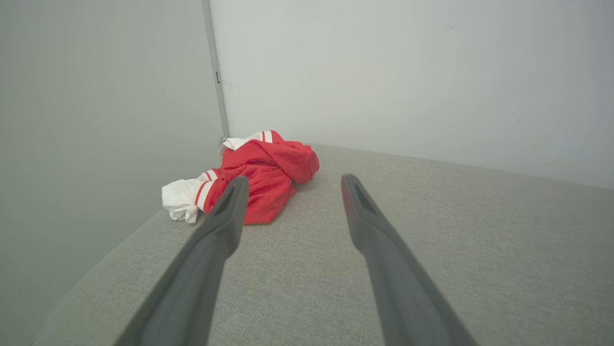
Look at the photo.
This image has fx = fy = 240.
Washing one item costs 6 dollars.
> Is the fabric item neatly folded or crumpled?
Crumpled in a heap
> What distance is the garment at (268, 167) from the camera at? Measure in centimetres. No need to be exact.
Approximately 32 cm.
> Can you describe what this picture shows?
A crumpled red and white piece of clothing or cloth lies near the corner of a plain grey surface, with two gripper fingers in the foreground.
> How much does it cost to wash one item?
6 dollars
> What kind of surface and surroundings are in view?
It is a plain grey surface with pale, bare walls behind it and to the left.
